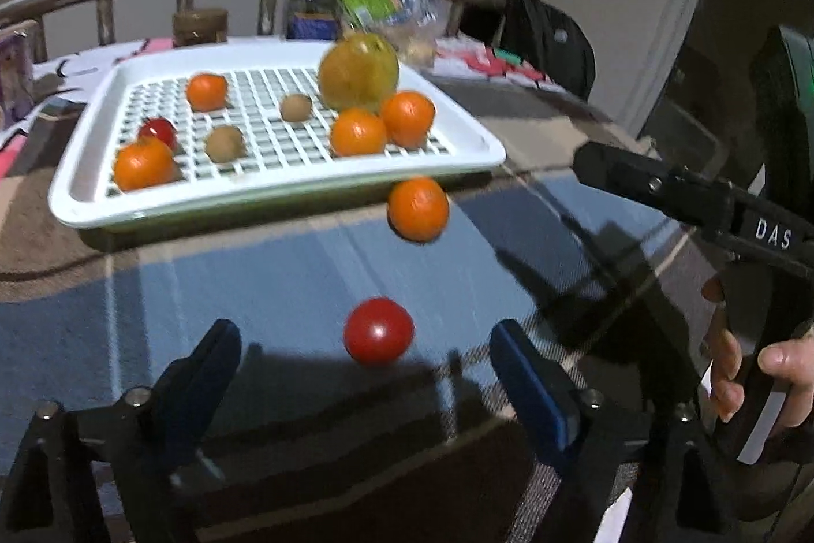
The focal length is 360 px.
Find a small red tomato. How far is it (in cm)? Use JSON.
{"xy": [158, 130], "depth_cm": 19.8}
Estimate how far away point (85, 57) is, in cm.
36.4
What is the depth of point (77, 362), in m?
0.12
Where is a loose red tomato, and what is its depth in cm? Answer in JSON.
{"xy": [378, 330], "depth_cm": 14.3}
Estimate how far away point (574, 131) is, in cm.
43.2
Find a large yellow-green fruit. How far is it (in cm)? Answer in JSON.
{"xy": [358, 71], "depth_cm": 26.5}
